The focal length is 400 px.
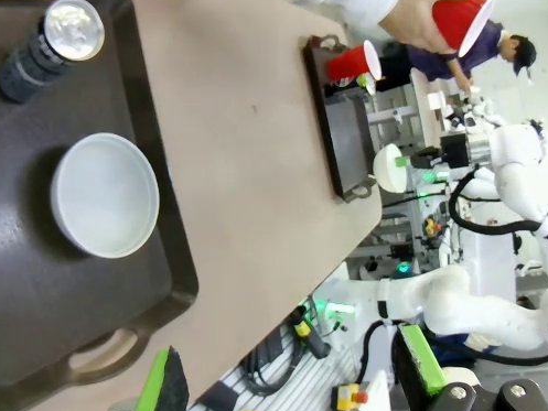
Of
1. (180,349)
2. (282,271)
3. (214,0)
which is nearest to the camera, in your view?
(180,349)

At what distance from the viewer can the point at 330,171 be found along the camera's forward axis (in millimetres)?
891

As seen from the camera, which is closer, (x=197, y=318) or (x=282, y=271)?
(x=197, y=318)

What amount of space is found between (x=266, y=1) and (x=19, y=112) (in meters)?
0.577

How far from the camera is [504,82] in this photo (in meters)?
4.217

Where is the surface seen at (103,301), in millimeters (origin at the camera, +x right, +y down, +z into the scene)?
(-173, 99, 374)

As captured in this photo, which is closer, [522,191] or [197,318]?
[197,318]

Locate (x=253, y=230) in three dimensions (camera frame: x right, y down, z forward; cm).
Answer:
(-3.2, 3.9, 61.5)

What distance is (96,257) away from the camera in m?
0.374

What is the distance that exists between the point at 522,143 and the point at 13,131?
932 mm

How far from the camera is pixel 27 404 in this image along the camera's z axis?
264 millimetres

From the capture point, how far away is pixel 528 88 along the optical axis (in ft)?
13.246

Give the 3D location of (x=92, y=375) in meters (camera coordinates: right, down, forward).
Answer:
(-0.169, 0.160, 0.324)

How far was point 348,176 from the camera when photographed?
0.985 meters

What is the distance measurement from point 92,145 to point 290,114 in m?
0.480

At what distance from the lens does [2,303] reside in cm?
28.2

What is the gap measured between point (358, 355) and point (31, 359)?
115.8 centimetres

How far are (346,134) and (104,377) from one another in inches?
32.83

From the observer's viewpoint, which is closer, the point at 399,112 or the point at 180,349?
the point at 180,349

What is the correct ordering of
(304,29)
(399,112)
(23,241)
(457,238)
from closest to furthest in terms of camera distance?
(23,241) → (304,29) → (399,112) → (457,238)

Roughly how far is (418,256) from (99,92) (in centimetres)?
256.5

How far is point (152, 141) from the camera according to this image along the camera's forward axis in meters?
0.433

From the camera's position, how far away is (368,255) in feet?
9.566
